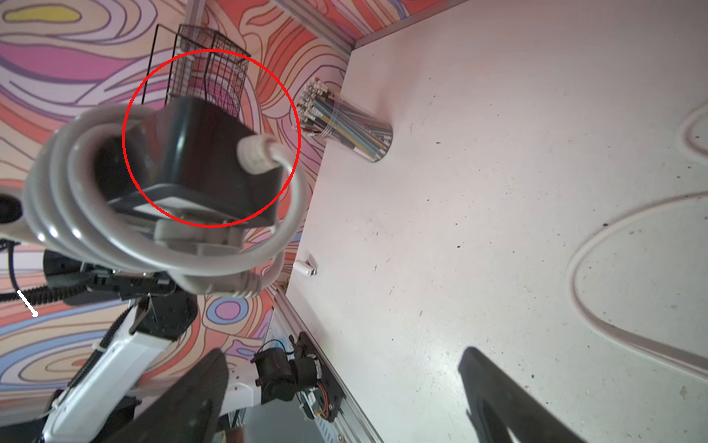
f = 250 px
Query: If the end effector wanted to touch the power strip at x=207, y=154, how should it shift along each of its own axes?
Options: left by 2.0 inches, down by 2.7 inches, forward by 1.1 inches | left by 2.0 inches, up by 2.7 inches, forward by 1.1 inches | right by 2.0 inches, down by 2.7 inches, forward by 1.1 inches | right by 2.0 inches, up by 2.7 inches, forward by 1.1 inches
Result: left by 2.0 inches, up by 2.7 inches, forward by 1.1 inches
